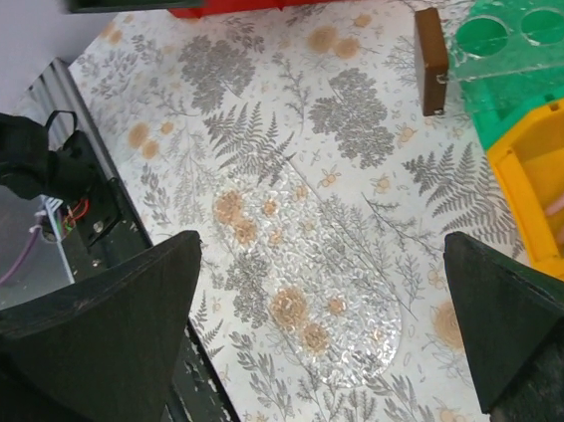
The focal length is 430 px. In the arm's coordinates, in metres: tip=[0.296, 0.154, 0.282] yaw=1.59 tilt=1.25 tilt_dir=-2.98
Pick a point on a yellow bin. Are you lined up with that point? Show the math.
Yellow bin: pixel (556, 152)
Spot straight below the gripper: (448, 303)
Offset right in the image ≈ 0.108 m
Offset up in the image ≈ 0.127 m
Image right, in the arm's axes = (cos(yaw), sin(yaw)) = (cos(1.59), sin(1.59)) = (-0.019, 1.000)
Image up, in the arm's axes = (-sin(yaw), cos(yaw)) = (-1.000, -0.019)
Move = offset right × image right + offset up × image up = 0.108 × (-0.019, 1.000) + 0.127 × (-1.000, -0.019) = (-0.129, 0.106) m
New position = tip + move = (0.296, 0.154) + (-0.129, 0.106) = (0.167, 0.260) m
Distance to move = √((-0.129)² + 0.106²) = 0.167 m
Lined up (within 0.02 m)? 0.167 ≥ 0.02, so no
